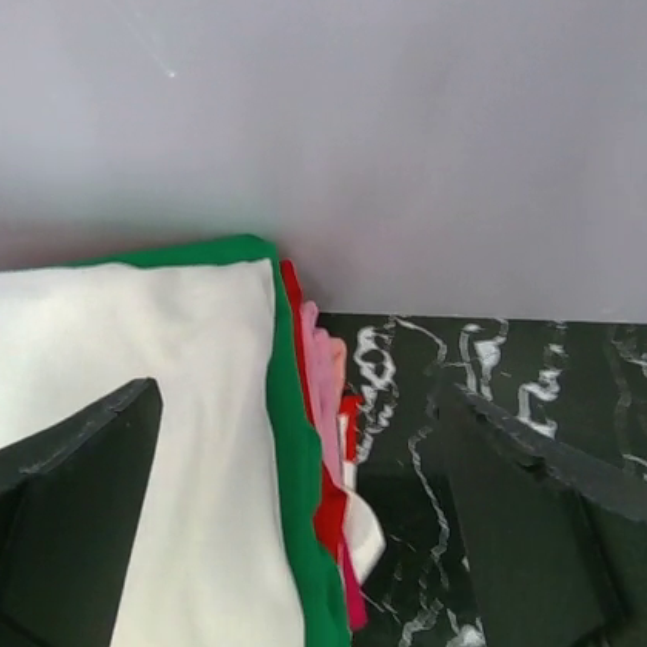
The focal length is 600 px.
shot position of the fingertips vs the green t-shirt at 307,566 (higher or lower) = higher
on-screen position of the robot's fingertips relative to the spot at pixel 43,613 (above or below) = above
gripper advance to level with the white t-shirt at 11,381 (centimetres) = 5.7
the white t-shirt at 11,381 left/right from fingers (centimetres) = left 11.8
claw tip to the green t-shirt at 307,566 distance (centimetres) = 10.4
